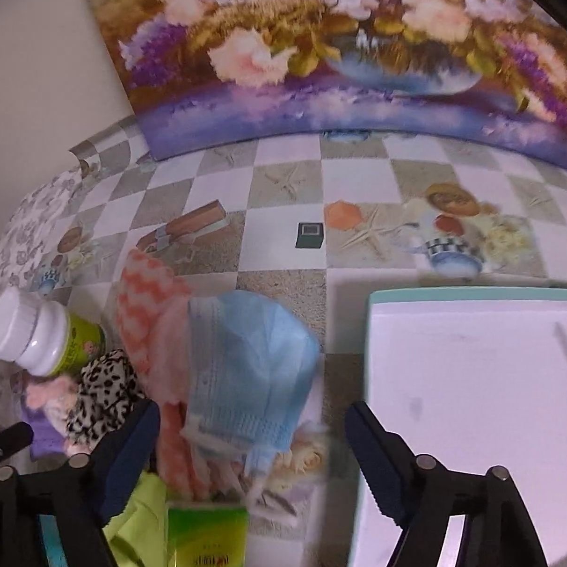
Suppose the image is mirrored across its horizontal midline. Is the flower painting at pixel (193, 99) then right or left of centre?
left

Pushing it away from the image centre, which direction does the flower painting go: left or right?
left

